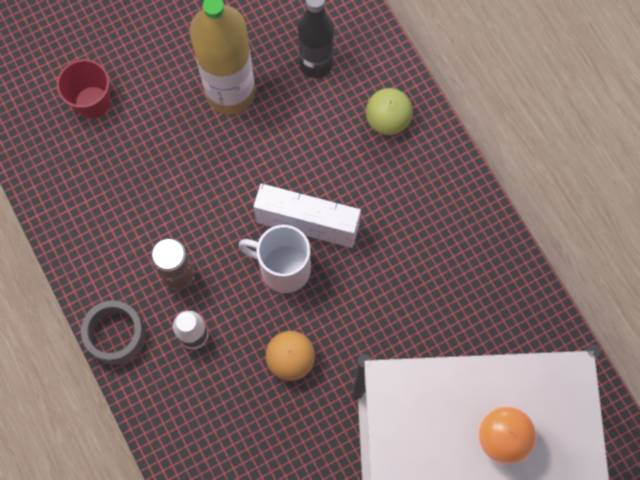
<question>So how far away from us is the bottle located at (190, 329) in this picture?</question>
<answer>approximately 1.69 m</answer>
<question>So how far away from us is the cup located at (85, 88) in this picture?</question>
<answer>approximately 1.91 m</answer>
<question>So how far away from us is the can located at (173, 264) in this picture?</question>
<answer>approximately 1.69 m</answer>
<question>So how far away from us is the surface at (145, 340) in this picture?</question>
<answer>approximately 1.79 m</answer>
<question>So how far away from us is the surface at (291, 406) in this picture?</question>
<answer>approximately 1.76 m</answer>
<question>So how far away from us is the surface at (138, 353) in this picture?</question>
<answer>approximately 1.78 m</answer>
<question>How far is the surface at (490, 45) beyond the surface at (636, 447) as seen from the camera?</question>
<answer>approximately 1.07 m</answer>
